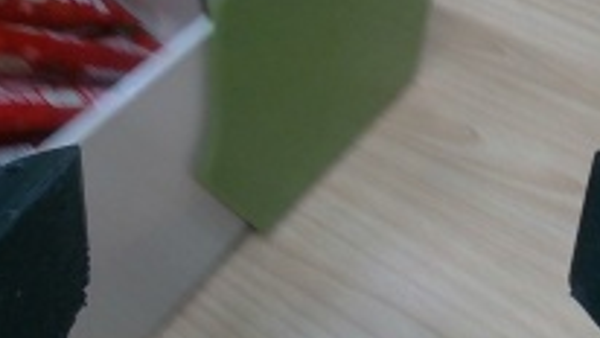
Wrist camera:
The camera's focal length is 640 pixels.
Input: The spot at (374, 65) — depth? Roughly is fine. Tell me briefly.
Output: From the lens, the spot at (374, 65) is about 0.26 m away.
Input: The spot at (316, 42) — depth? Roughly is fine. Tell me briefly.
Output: From the lens, the spot at (316, 42) is about 0.21 m away.
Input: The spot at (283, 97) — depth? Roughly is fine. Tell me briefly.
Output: From the lens, the spot at (283, 97) is about 0.21 m away.
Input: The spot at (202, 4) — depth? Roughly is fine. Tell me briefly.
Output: From the lens, the spot at (202, 4) is about 0.24 m away.
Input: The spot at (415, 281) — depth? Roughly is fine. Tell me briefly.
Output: From the lens, the spot at (415, 281) is about 0.25 m away.
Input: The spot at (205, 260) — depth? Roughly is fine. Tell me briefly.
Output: From the lens, the spot at (205, 260) is about 0.23 m away.
